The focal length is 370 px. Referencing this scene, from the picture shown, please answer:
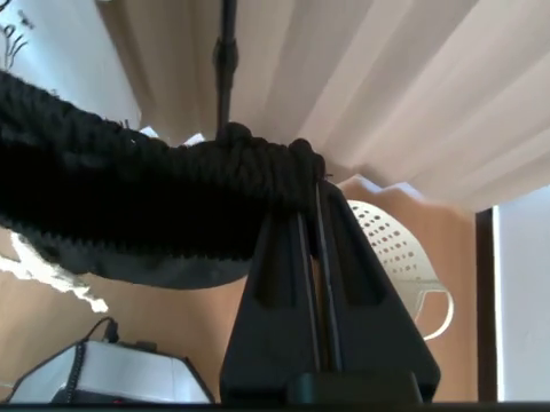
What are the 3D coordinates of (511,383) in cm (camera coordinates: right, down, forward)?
(69.8, 52.6, 108.1)

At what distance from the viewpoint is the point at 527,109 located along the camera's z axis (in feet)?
2.707

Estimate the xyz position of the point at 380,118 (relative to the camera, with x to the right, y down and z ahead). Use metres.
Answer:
(0.259, -0.214, 0.905)

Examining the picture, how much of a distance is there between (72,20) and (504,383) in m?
1.417

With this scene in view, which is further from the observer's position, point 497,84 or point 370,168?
point 370,168

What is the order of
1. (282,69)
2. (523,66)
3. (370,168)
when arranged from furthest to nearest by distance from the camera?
(370,168), (282,69), (523,66)

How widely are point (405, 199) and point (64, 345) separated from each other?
1244mm

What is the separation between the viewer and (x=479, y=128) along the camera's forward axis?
928mm

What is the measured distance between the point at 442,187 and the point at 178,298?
97.2 centimetres

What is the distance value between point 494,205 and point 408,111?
70.3cm

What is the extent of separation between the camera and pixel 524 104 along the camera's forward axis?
813 mm

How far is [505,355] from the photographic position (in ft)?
3.698

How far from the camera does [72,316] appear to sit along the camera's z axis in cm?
110.7

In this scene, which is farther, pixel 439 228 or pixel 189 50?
pixel 439 228

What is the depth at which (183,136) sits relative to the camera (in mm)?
1235

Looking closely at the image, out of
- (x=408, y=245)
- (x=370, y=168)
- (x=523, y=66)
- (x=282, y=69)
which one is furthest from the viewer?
(x=370, y=168)

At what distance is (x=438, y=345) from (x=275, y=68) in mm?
1035

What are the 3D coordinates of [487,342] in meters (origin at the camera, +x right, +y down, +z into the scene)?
(0.701, 0.452, 1.213)

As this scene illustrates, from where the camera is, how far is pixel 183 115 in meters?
1.113

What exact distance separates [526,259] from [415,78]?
2.494ft

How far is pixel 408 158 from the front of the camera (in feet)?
3.777

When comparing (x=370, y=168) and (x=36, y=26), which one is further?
(x=370, y=168)

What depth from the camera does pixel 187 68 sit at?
0.937 m
